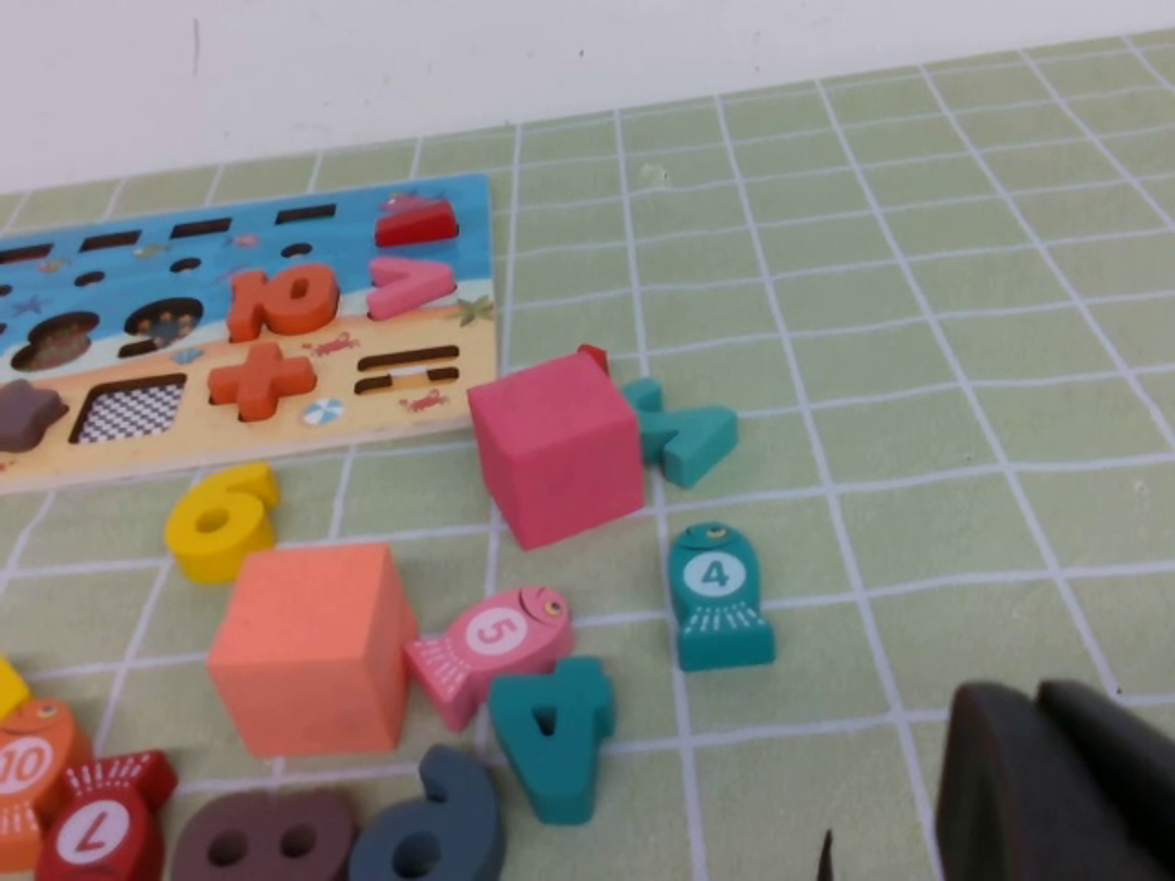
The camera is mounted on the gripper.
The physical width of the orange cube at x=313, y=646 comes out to 4.7 cm.
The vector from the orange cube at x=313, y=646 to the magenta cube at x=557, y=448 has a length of 8.3 cm.
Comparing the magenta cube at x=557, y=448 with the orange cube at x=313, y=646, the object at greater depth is the magenta cube.
